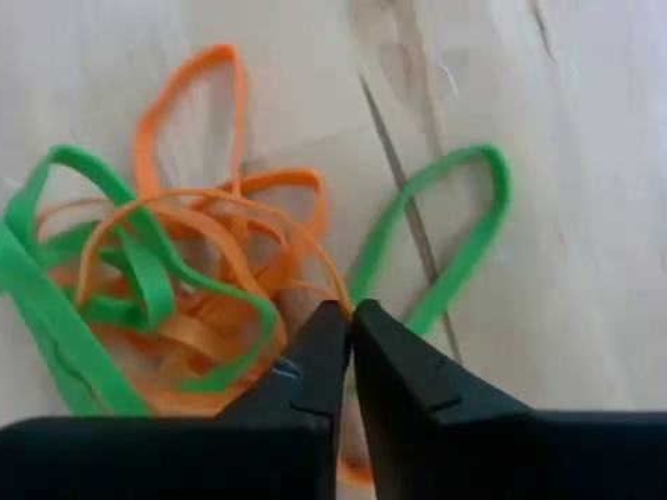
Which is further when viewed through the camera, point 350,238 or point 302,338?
point 350,238

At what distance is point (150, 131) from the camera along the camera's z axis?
126mm

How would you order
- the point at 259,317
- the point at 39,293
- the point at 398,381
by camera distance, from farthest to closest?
the point at 259,317 > the point at 39,293 > the point at 398,381

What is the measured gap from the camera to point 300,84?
0.430ft

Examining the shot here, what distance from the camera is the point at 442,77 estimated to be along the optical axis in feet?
0.438

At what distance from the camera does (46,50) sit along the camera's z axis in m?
0.127

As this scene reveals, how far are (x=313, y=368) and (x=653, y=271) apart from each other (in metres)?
0.114

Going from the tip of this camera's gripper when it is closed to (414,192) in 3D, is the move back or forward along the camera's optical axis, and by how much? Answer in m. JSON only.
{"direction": "forward", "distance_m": 0.021}

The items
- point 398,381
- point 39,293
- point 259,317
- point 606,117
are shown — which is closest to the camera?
point 398,381

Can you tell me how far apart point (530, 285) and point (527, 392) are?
0.098 feet

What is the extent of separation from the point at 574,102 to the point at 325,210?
8.0 cm

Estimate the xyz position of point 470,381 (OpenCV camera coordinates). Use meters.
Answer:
(0.020, 0.020, 0.069)

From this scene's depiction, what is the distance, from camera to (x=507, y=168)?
5.21 inches

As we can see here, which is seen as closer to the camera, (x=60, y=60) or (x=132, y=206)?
(x=132, y=206)

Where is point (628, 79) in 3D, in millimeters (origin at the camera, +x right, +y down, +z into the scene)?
(87, -50, 137)

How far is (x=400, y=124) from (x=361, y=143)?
0.013 m

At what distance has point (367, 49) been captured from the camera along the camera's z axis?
133 millimetres

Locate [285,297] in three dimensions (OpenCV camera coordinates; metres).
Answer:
(-0.013, 0.013, 0.123)

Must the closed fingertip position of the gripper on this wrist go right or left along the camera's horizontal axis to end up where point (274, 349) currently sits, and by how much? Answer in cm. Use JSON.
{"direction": "left", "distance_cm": 2.0}

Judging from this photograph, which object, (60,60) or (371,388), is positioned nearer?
(371,388)

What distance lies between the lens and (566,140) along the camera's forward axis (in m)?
0.134

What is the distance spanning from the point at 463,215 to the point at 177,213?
0.257 feet

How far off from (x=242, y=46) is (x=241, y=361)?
0.090 m

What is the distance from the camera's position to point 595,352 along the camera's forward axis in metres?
0.130

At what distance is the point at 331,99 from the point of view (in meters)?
0.131

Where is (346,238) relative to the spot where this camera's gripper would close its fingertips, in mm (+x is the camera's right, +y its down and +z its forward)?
(-2, -21, 19)

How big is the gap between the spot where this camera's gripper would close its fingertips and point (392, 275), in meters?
0.025
